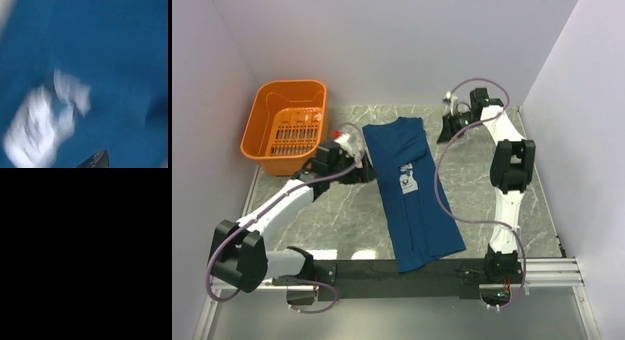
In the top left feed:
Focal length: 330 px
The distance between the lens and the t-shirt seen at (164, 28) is 241 millimetres.
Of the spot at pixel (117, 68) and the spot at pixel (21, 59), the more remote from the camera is the spot at pixel (21, 59).
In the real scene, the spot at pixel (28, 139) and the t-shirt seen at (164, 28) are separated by 190 millimetres, point to point.
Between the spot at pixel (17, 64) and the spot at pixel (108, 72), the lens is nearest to the spot at pixel (108, 72).
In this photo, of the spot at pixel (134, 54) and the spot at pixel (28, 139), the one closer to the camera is the spot at pixel (134, 54).
